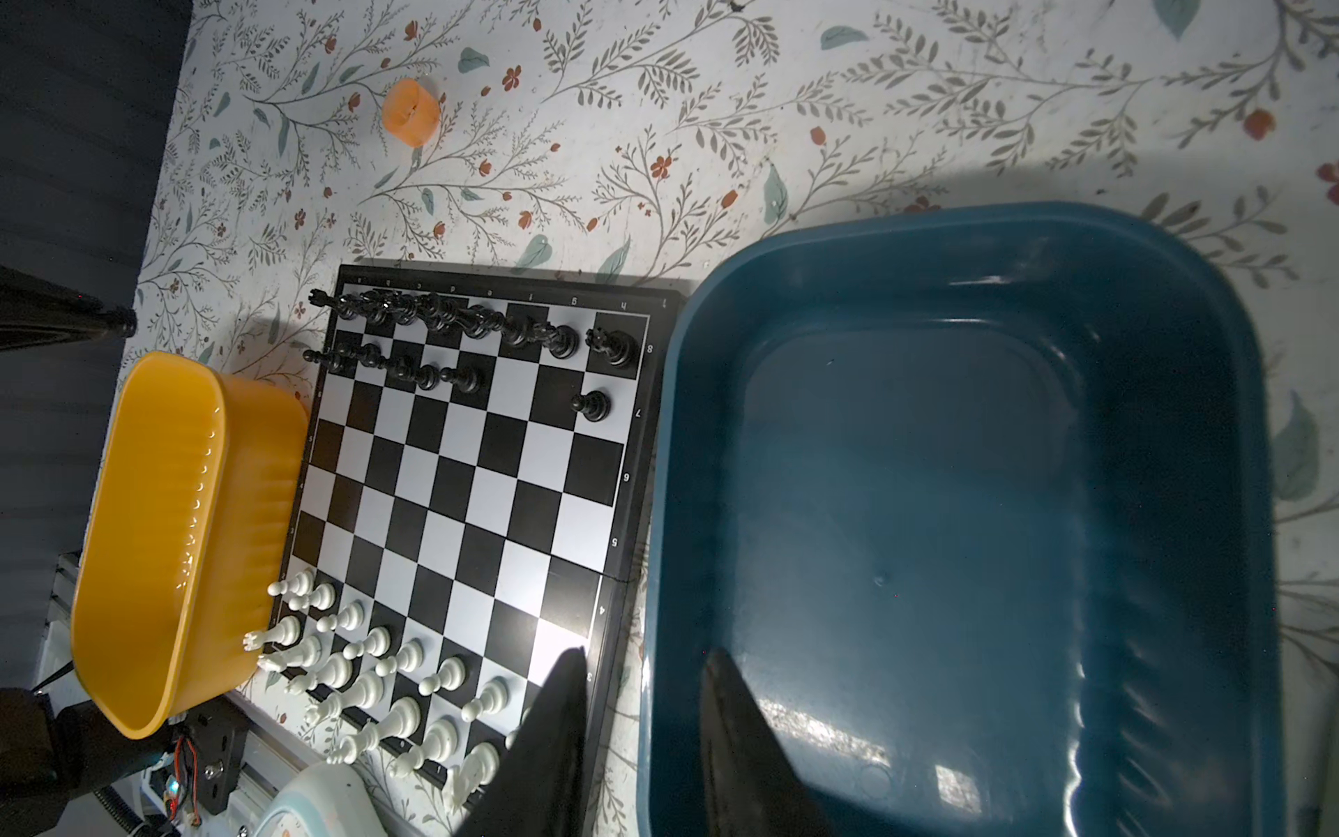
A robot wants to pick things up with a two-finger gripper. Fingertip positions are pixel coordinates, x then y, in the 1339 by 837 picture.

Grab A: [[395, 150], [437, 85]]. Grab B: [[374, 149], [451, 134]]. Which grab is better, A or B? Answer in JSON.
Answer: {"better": "A", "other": "slips"}

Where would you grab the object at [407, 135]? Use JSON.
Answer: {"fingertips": [[395, 155], [437, 80]]}

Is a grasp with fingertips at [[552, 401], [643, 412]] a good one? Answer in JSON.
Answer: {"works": true}

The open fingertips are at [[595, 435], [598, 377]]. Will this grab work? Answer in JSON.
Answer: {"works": true}

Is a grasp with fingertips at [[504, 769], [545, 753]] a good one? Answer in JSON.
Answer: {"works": false, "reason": "misses"}

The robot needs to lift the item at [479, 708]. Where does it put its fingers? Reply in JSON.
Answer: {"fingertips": [[471, 691], [510, 708]]}

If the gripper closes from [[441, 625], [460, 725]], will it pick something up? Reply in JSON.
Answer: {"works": true}

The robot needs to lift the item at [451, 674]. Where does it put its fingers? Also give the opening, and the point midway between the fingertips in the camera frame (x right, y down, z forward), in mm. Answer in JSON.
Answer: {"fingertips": [[440, 632], [460, 718]], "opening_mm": 45, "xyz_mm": [-112, 143, 268]}

